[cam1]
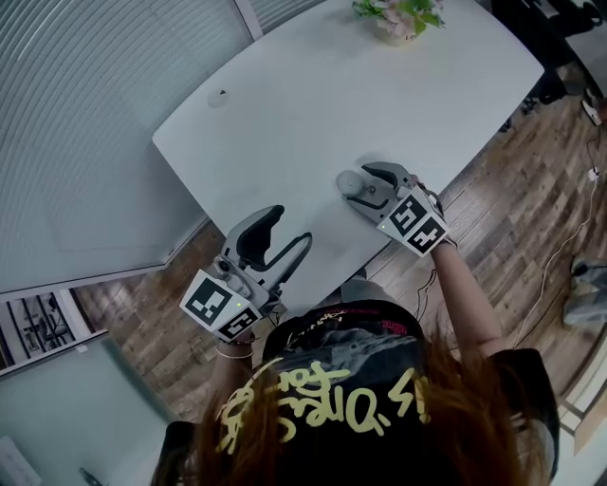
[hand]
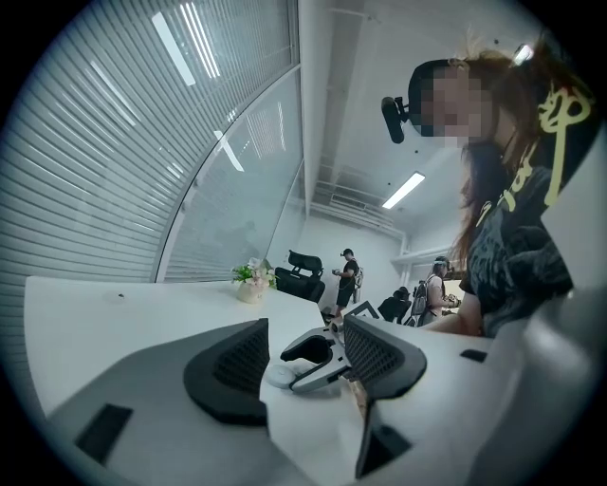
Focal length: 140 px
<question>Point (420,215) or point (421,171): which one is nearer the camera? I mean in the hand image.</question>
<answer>Point (421,171)</answer>
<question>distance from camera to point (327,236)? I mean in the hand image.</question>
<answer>Approximately 3.62 m</answer>
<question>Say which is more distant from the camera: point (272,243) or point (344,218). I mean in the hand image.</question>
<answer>Point (344,218)</answer>
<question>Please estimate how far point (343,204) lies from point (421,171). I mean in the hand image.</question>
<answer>Approximately 1.84 m</answer>
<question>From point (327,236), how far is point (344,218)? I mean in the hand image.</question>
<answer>Approximately 0.64 m</answer>
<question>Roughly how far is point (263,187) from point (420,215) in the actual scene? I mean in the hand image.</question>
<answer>Approximately 3.85 m</answer>
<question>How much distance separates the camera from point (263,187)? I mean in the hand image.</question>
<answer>Approximately 0.95 m</answer>
